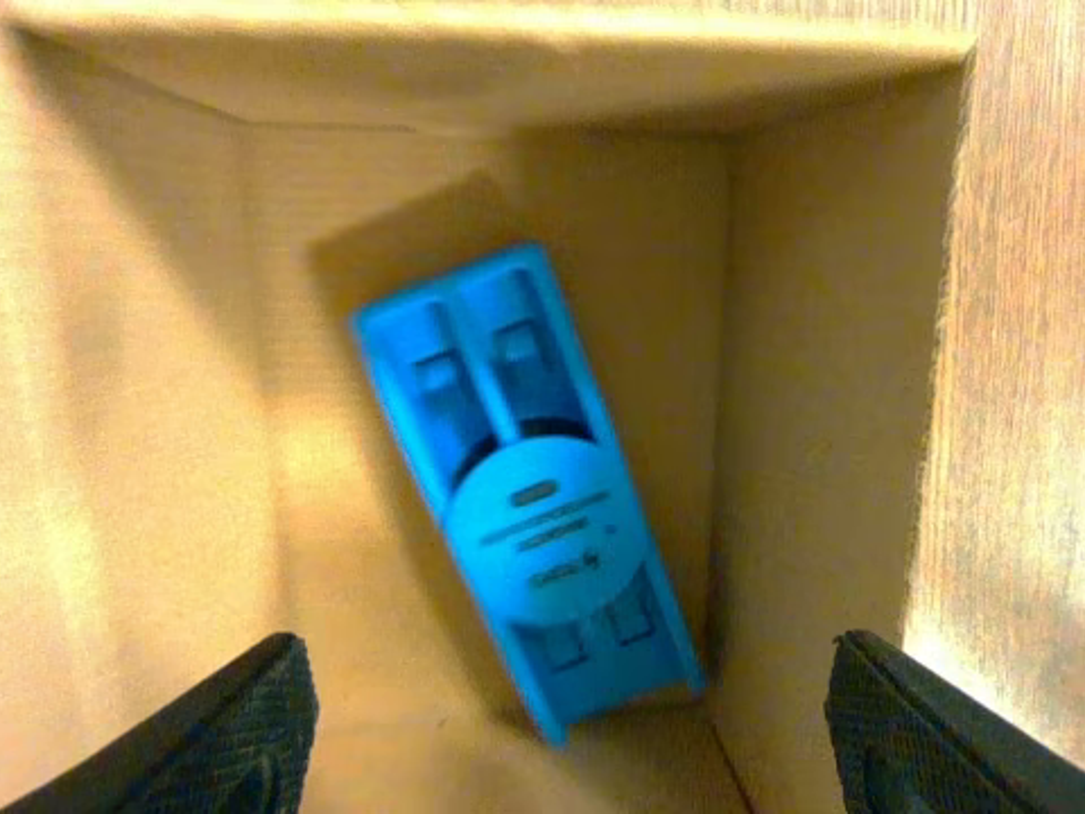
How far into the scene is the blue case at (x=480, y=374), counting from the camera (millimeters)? The blue case at (x=480, y=374) sits about 185 millimeters away.
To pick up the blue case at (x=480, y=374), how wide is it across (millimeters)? Around 50 millimeters, I'd say.
